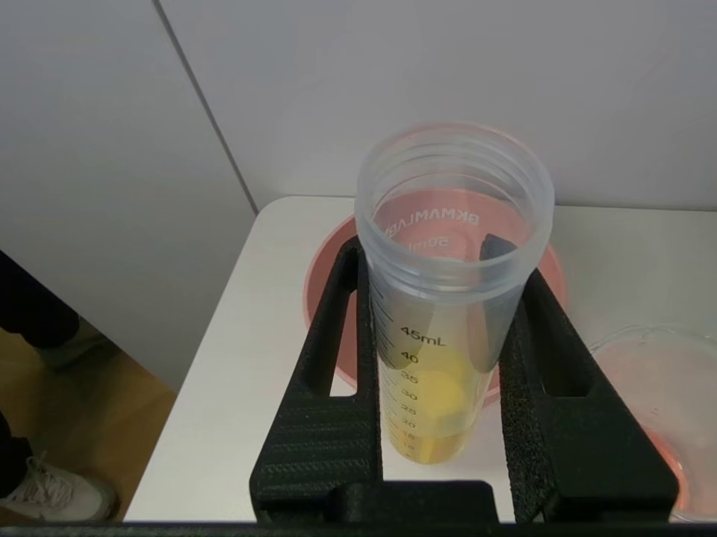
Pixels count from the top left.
point (336, 421) observed depth: 75mm
point (629, 26) observed depth: 269mm
point (231, 311) observed depth: 387mm
point (78, 484) observed depth: 1058mm
point (323, 170) observed depth: 414mm
point (360, 76) observed depth: 331mm
